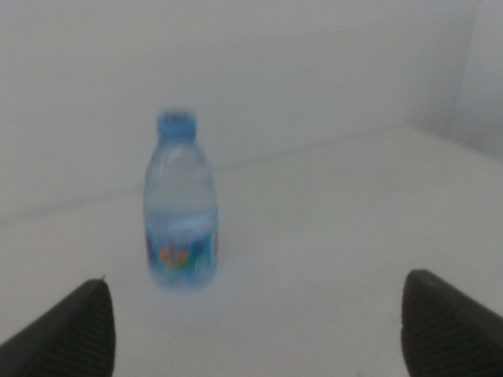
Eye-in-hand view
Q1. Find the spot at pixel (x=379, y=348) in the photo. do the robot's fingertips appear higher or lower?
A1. higher

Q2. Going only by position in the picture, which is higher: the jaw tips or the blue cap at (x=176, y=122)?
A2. the blue cap at (x=176, y=122)

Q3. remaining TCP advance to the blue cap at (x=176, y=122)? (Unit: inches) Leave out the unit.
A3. 10.3

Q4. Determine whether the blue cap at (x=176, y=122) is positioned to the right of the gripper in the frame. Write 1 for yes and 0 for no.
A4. 0

